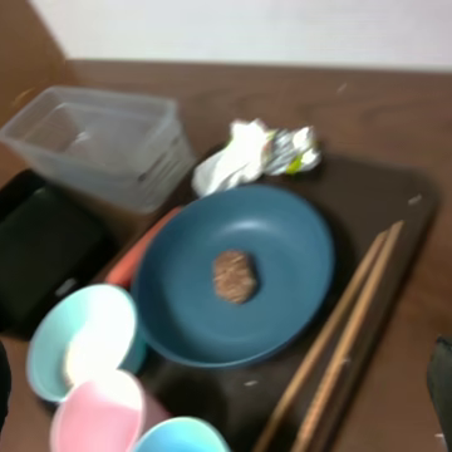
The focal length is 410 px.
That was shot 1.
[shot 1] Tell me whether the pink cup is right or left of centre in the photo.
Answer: Left
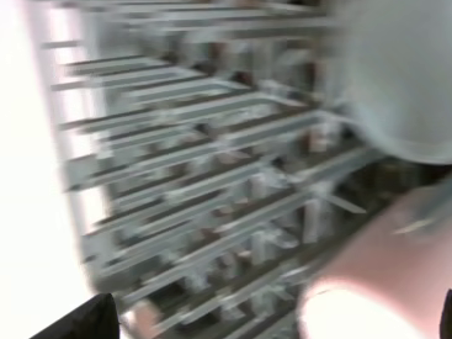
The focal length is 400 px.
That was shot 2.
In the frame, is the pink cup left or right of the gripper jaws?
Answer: Right
